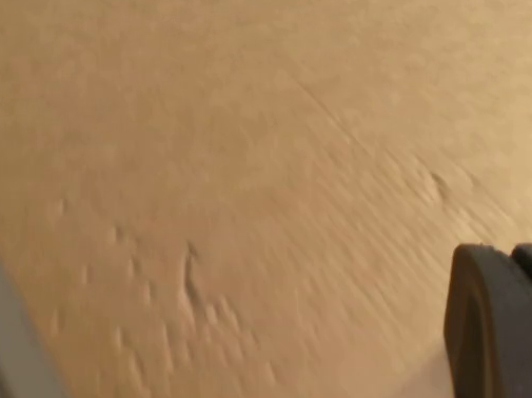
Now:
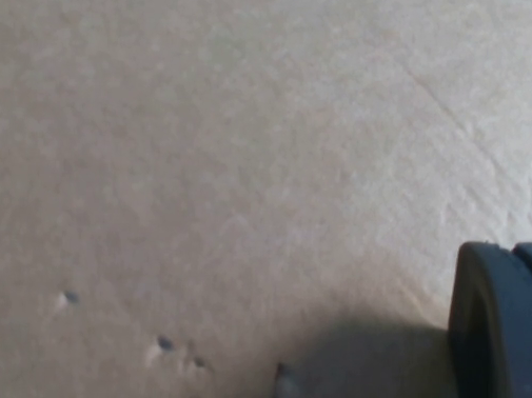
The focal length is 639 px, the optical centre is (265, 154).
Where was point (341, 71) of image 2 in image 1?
[250, 82]
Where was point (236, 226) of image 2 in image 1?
[169, 172]
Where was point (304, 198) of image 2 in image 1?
[216, 157]
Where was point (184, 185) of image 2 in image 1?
[138, 149]
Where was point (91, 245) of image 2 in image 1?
[78, 180]
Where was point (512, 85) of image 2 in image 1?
[373, 90]
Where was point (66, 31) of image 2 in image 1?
[68, 61]
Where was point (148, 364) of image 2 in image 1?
[108, 242]
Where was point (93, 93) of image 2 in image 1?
[83, 96]
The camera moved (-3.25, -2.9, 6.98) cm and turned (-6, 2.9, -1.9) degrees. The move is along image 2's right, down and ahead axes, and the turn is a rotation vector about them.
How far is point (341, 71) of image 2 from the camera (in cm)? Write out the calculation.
Same point in image 1: (250, 82)
Lens distortion: small
Without the rotation = (250, 82) rotated by (6, -2.9, 1.9) degrees = (221, 12)
Shift in x = 221 - 341 = -120 px
Pixels from centre = 221 - 265 = -44 px
Depth = (focal length · move right - pixels from centre · move ahead) / shift = (639 · (-3.25) - (-44) · 6.98) / (-120) = (-2076.75 - (-307.12)) / (-120) = -1769.63 / (-120) = 14.7 cm
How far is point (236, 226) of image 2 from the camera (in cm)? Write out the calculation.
Same point in image 1: (169, 172)
Lens distortion: small
Without the rotation = (169, 172) rotated by (6, -2.9, 1.9) degrees = (136, 101)
Shift in y = 101 - 226 = -125 px
Pixels from centre = 101 - 154 = -53 px
Depth = (focal length · move down - pixels from centre · move ahead) / shift = (639 · (-2.9) - (-53) · 6.98) / (-125) = (-1853.1 - (-369.94)) / (-125) = -1483.16 / (-125) = 11.9 cm
